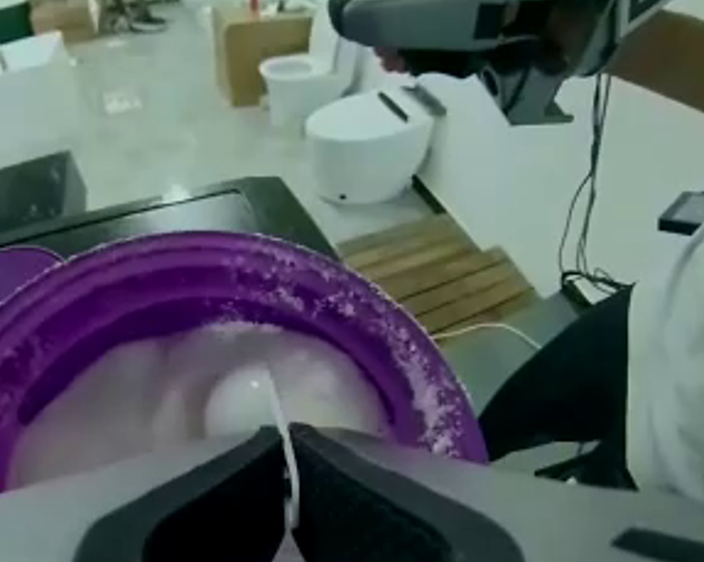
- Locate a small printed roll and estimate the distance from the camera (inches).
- I don't see any small printed roll in this image.
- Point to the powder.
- (x=126, y=415)
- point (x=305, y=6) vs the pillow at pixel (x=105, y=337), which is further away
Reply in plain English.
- This photo doesn't show any pillow.
